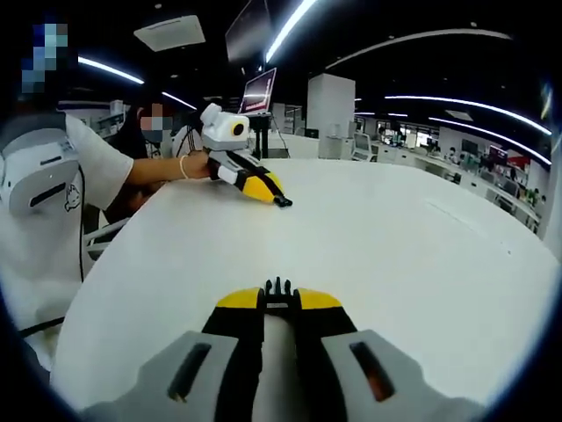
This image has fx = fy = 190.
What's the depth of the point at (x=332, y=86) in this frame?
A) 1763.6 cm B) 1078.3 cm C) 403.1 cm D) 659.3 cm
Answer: C
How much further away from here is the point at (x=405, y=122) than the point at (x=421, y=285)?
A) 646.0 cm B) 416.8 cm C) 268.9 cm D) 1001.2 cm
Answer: B
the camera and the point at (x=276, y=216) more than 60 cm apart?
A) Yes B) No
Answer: B
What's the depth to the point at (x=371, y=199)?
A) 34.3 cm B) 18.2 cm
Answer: A
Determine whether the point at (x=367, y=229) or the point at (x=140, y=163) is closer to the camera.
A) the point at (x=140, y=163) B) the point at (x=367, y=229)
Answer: B
